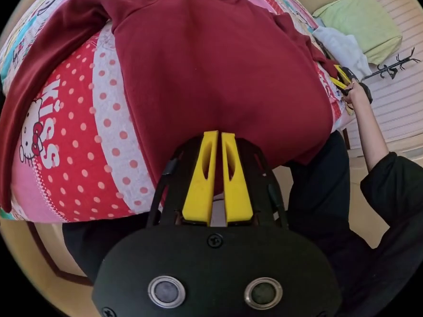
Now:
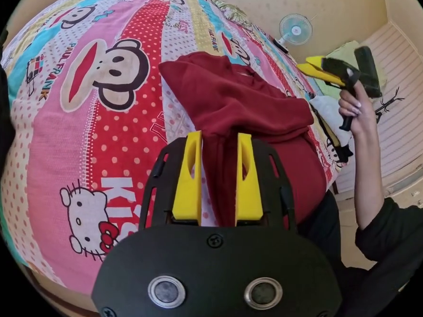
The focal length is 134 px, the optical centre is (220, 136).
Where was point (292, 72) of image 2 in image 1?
[292, 7]
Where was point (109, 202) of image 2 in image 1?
[43, 104]
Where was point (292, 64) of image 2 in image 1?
[294, 1]
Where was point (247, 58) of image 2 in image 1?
out of view
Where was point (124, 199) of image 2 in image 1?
[52, 98]
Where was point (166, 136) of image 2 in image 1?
[98, 40]
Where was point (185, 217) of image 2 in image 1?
on the gripper
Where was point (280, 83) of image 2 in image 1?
[270, 8]
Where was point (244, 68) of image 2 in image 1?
out of view
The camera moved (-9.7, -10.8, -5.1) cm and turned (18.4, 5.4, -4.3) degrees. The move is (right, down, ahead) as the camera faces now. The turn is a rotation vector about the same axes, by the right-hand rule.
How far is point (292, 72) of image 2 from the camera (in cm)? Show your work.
Match in image 1: (292, 7)
Lens distortion: too large to triangulate
Estimated depth: about 93.5 cm
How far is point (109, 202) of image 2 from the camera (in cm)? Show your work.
Match in image 1: (43, 104)
Lens distortion: too large to triangulate
Estimated depth: about 10.6 cm
